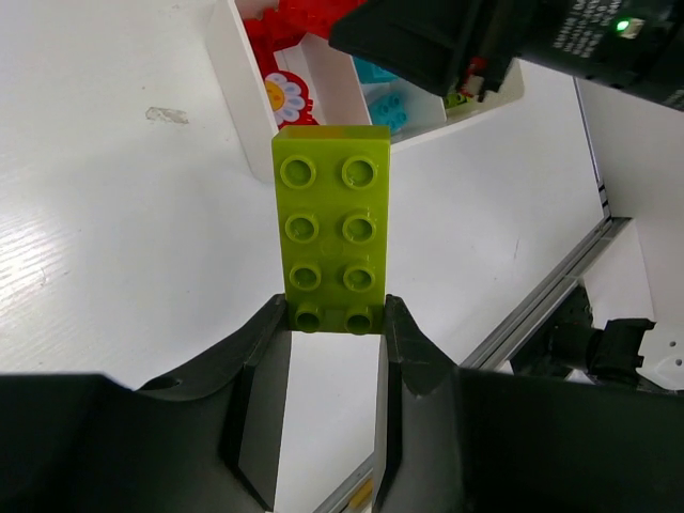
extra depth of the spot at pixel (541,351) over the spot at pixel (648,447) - 0.56 m.
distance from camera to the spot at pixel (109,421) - 0.03 m.
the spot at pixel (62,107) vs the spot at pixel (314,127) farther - The spot at pixel (62,107).
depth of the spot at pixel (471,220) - 0.51 m.
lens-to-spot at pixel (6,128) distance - 0.27 m.
